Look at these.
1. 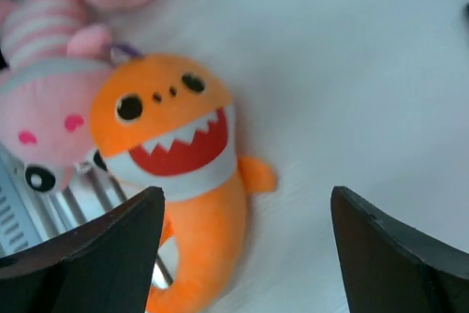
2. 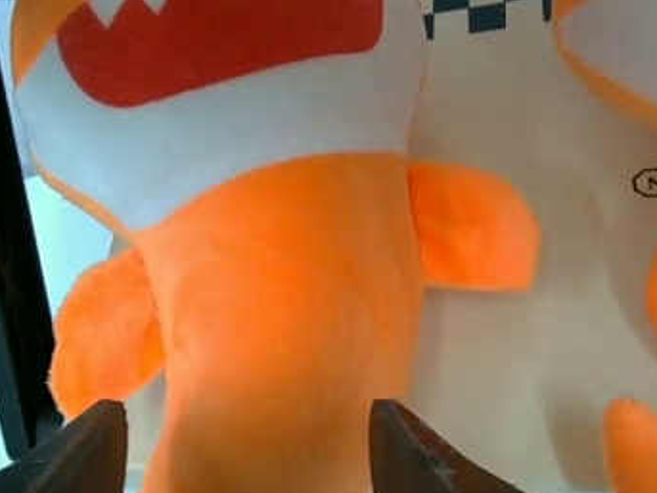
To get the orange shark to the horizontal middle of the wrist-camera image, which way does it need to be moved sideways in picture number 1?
right
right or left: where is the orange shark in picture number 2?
left
